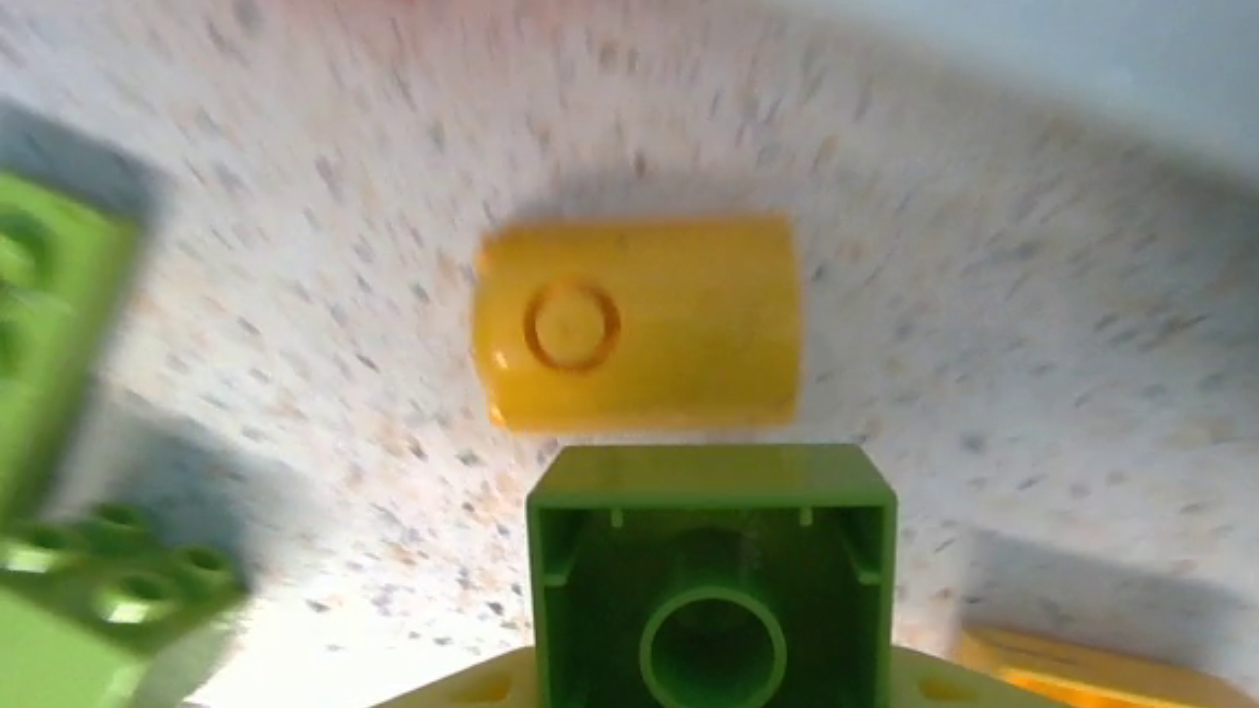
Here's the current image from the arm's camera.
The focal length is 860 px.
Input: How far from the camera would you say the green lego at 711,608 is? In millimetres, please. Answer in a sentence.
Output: From the lens, the green lego at 711,608 is about 79 mm away.
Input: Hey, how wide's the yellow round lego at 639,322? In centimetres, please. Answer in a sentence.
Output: The real width of the yellow round lego at 639,322 is roughly 3.1 cm.
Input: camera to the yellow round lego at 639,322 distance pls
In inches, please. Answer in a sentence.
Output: The yellow round lego at 639,322 sits 4.7 in from the camera.
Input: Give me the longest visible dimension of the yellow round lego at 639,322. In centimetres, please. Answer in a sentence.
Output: The maximum extent of the yellow round lego at 639,322 is roughly 4.7 cm.
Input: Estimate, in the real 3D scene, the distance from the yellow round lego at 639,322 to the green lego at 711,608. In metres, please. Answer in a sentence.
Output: The real-world distance between the yellow round lego at 639,322 and the green lego at 711,608 is approximately 0.050 m.
